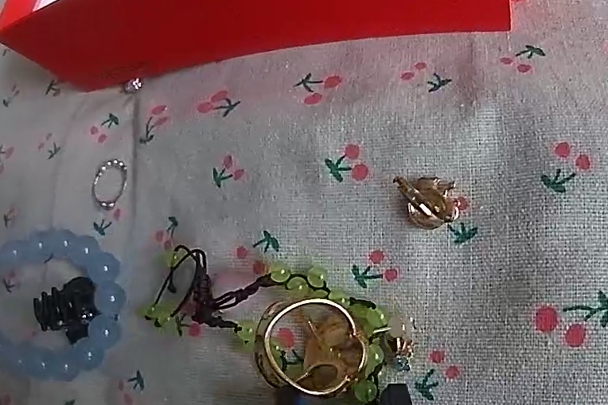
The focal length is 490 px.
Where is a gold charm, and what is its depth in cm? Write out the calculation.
Pixel: (428, 202)
Endpoints: (421, 177), (440, 226)
Size in pixels = √((440 − 421)² + (226 − 177)²) = 53 px
Actual size ≈ 1.4 cm
Distance = focal length × actual size ÷ size in pixels = 490 × 1.4 ÷ 53 = 12.9 cm
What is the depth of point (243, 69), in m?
0.155
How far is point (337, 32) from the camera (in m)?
0.141
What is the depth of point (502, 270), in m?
0.117
